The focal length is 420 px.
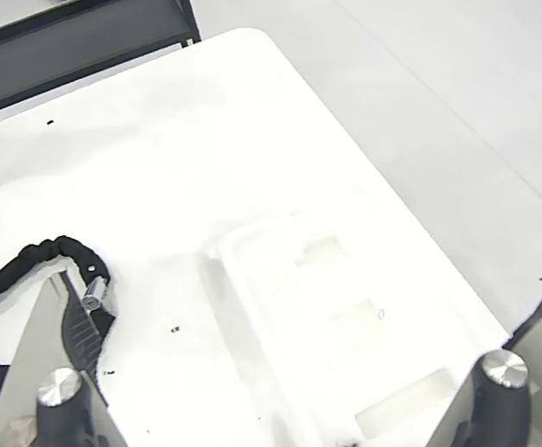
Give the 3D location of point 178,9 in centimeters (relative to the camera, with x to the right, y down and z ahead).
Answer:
(-24.7, -56.0, 112.8)

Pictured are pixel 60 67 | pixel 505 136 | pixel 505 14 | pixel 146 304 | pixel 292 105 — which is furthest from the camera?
pixel 505 14

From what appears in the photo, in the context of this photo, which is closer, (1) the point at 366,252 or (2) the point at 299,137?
(1) the point at 366,252

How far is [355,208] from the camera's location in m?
0.474

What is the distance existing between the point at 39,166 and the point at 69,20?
79.4 centimetres

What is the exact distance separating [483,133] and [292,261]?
1132 mm

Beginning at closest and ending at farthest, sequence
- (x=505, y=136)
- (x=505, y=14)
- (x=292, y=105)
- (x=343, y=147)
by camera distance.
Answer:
1. (x=343, y=147)
2. (x=292, y=105)
3. (x=505, y=136)
4. (x=505, y=14)

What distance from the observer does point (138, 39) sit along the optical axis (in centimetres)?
107.7

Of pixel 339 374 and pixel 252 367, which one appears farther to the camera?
pixel 252 367

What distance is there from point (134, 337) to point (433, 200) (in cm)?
98.2

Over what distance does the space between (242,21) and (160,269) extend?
153.2 cm

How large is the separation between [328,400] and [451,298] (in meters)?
0.159

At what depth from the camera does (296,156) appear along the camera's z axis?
566 mm

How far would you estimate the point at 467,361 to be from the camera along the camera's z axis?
0.368 m

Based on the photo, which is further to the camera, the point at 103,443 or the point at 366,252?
the point at 366,252

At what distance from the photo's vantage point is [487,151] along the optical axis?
49.71 inches

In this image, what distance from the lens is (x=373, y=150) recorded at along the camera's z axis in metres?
1.314

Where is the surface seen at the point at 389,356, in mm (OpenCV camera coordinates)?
(111, 129, 383)

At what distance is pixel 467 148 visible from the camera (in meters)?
1.279

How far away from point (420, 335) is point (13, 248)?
20.08 inches

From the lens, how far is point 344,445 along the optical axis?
34.3cm

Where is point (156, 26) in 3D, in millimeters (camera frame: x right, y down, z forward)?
(-298, -503, 1100)

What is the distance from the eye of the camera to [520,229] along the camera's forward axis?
43.54 inches
